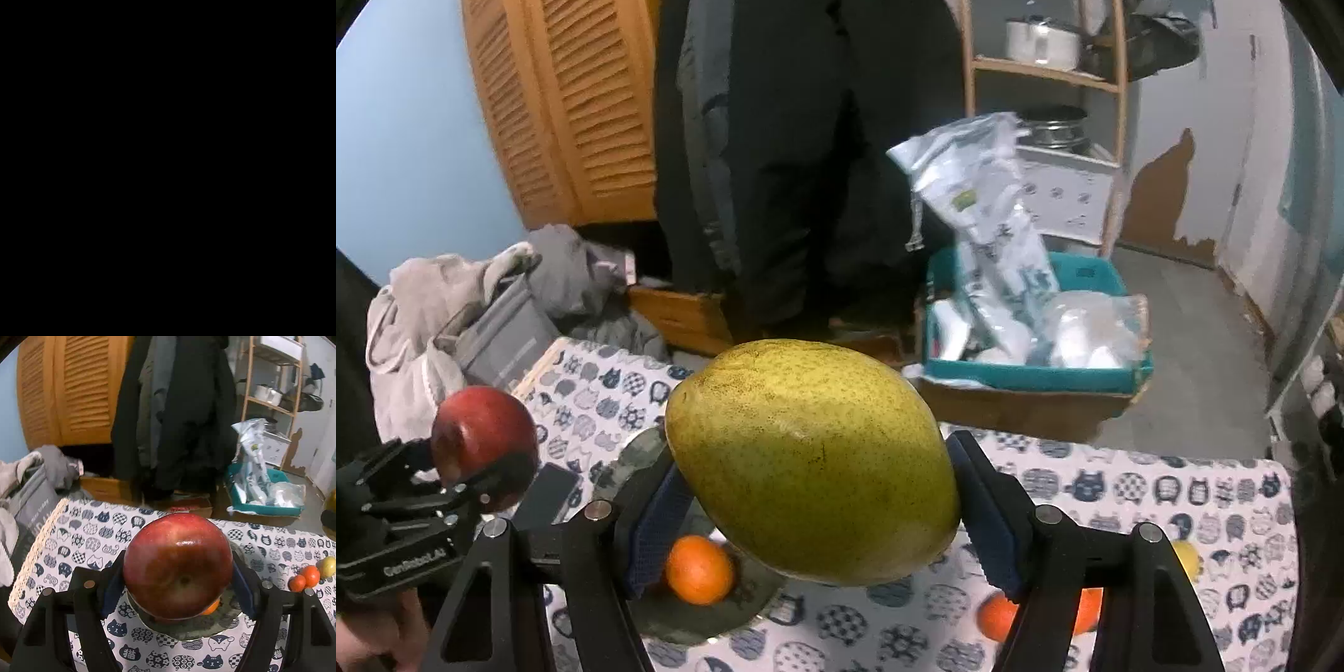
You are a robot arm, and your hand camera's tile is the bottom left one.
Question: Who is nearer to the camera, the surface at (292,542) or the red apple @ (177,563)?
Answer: red apple @ (177,563)

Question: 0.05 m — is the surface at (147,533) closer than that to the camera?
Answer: No

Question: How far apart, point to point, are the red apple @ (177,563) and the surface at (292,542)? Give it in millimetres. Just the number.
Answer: 466

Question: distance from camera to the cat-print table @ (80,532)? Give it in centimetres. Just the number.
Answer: 38

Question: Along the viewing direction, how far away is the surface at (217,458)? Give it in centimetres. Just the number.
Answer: 59

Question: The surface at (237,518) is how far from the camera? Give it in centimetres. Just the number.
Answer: 55

